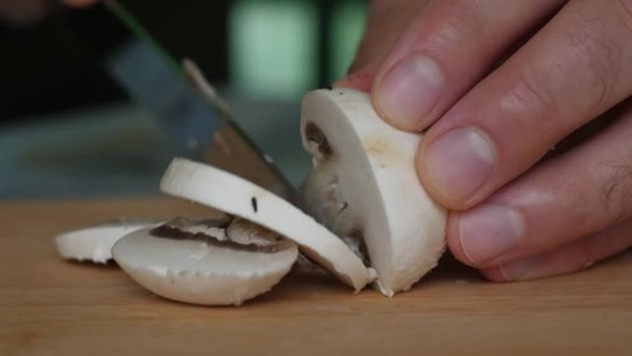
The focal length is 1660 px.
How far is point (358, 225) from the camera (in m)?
0.344
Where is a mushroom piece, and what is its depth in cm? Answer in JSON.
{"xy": [265, 215], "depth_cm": 32.6}
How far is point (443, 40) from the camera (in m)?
0.338
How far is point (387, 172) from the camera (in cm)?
32.9
